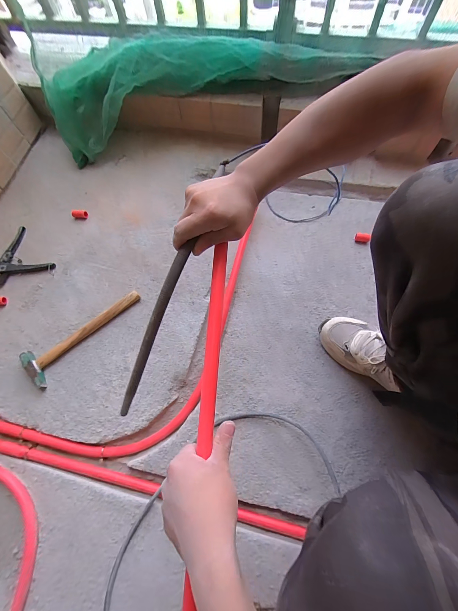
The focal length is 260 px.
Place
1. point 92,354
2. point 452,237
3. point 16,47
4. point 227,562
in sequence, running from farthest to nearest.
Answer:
point 16,47 → point 92,354 → point 227,562 → point 452,237

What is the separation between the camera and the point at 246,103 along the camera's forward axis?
2.442 feet

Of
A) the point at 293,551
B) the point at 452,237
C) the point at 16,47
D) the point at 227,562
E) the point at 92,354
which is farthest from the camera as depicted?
the point at 16,47

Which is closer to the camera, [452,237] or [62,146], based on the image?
[452,237]

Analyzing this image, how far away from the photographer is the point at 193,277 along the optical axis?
696 mm

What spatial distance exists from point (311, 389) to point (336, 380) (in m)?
0.059

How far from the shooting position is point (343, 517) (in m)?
0.175

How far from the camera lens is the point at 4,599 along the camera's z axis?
1.571 ft

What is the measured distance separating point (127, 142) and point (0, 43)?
1.545ft

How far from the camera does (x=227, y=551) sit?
0.771ft

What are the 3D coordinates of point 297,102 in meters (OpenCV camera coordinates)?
(0.194, -0.571, 0.738)

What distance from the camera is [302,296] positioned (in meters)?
0.668

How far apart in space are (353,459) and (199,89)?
39.08 inches

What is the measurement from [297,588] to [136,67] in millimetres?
1016

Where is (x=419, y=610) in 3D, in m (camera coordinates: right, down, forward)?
(0.090, 0.144, 0.124)

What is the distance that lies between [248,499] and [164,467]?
18.3cm

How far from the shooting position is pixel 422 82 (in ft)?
0.916

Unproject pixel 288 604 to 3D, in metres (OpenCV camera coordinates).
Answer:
(0.035, 0.177, 0.156)

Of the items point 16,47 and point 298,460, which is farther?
point 16,47

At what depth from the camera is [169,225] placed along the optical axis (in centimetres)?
76.1

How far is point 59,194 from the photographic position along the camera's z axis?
0.816 meters

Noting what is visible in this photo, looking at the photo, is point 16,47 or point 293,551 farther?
point 16,47

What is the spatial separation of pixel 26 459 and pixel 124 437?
0.209 m
